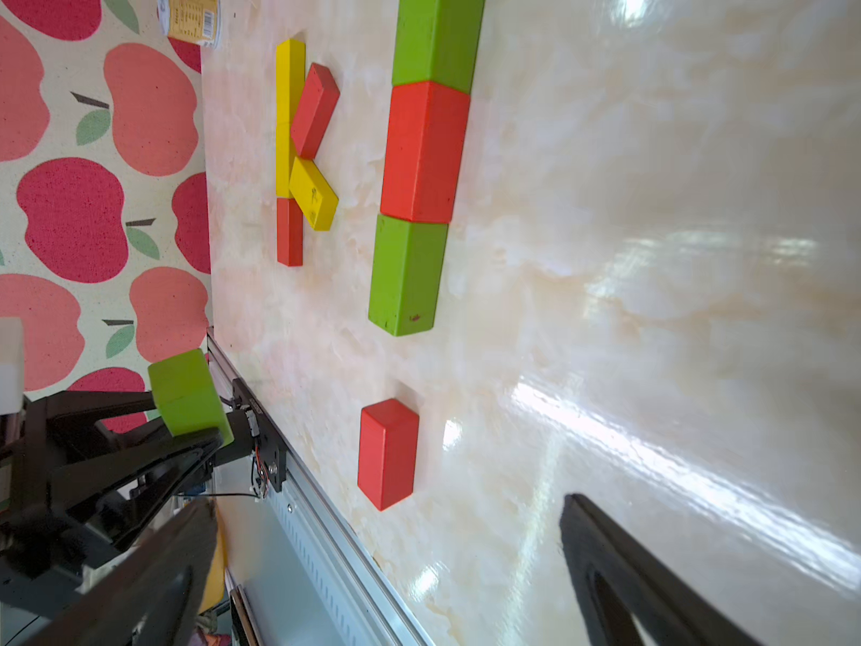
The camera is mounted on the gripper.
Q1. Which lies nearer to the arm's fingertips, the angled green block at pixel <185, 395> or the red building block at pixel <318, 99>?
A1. It's the angled green block that's closer.

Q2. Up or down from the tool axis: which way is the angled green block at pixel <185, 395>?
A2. Go down.

